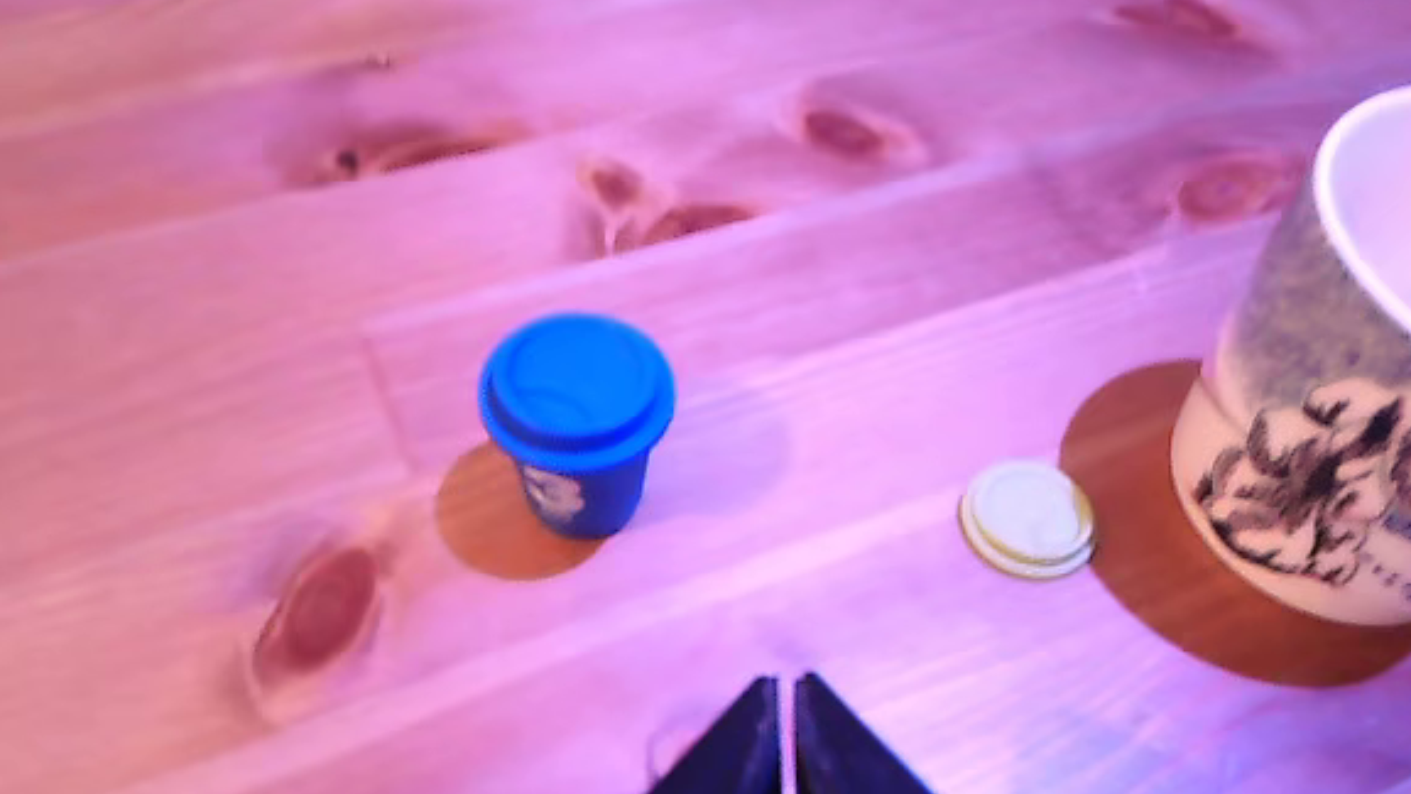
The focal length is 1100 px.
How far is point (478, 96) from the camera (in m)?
0.310
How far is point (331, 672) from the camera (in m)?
0.216
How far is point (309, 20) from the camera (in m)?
0.322
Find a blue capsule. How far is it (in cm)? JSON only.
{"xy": [579, 417], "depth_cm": 20.3}
